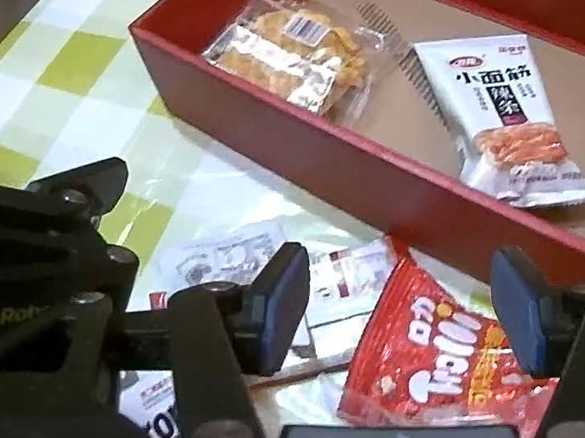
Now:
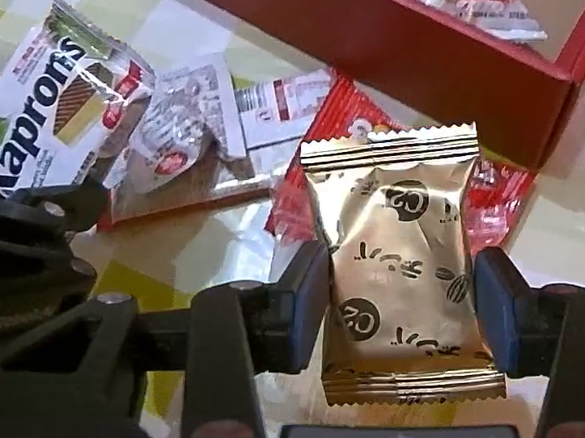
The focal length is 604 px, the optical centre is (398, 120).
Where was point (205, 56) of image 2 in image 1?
[259, 223]
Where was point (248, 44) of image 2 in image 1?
[301, 209]
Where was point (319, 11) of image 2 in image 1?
[373, 189]
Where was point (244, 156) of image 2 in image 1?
[308, 339]
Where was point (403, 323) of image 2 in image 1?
out of view
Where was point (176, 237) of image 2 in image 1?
hidden
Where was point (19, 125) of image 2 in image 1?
hidden
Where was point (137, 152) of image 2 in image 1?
hidden
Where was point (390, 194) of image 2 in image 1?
out of view
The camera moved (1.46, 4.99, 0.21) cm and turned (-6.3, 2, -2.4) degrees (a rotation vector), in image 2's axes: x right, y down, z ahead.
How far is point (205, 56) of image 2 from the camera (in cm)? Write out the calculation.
Same point in image 1: (259, 223)
Lens distortion: too large to triangulate
Estimated depth ≈ 30.3 cm
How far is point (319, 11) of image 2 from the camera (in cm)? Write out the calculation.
Same point in image 1: (373, 189)
Lens distortion: small
With the camera's turn undone = (373, 189) rotated by (6.3, -2, 2.4) degrees = (351, 121)
Disparity in y = 121 - 11 = 110 px
Pixels from centre = 121 - 120 = 1 px
Depth = (focal length * move down - pixels from centre * move ahead) / disparity = (604 * 4.99 - 1 * 0.21) / 110 = (3013.96 - 0.21) / 110 = 3013.75 / 110 = 27.4 cm
